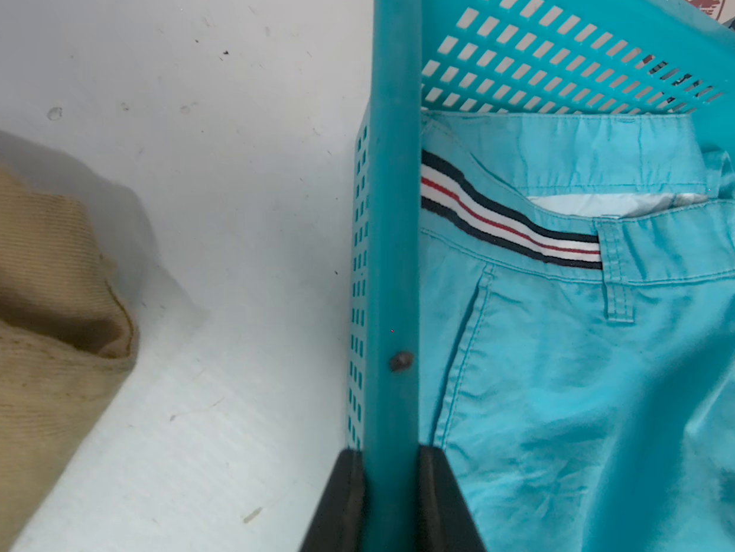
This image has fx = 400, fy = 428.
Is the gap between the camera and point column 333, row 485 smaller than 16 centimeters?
Yes

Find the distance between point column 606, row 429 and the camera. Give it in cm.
19.8 centimeters

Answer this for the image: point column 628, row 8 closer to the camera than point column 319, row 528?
No

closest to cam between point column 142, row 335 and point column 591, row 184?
Point column 142, row 335

